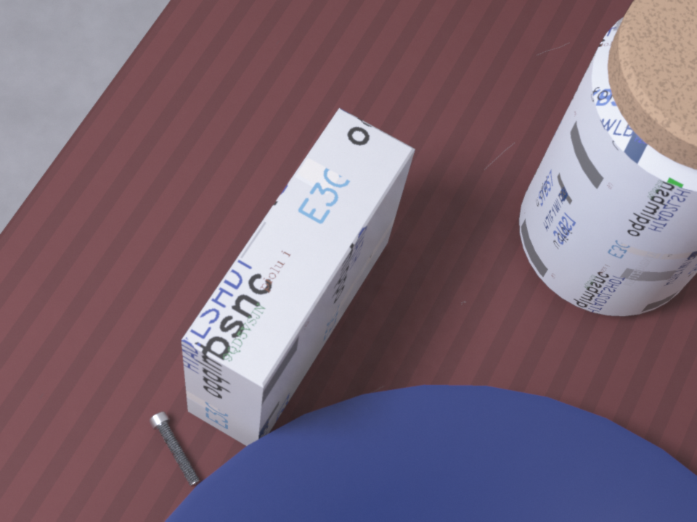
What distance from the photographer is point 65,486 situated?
0.406 meters

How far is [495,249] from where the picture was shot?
0.455 meters

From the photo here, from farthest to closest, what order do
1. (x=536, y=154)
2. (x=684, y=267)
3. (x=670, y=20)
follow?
(x=536, y=154) → (x=684, y=267) → (x=670, y=20)

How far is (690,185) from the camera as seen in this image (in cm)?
35.2

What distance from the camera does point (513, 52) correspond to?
49.0 cm

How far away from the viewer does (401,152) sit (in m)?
0.384

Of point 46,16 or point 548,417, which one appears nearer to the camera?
point 548,417

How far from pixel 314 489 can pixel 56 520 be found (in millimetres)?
84

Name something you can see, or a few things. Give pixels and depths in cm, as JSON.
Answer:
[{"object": "bolt", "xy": [174, 446], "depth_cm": 41.0}]

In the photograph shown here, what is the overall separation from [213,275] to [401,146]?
95mm

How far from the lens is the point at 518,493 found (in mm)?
408

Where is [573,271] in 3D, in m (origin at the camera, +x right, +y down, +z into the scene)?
(0.077, 0.004, 0.424)

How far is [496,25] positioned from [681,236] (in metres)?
0.150

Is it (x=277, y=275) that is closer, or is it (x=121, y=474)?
(x=277, y=275)

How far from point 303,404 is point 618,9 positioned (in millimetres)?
212

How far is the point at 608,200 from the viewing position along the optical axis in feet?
1.240

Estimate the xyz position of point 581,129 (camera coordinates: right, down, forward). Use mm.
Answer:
(71, -40, 375)

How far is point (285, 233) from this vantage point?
1.213 feet
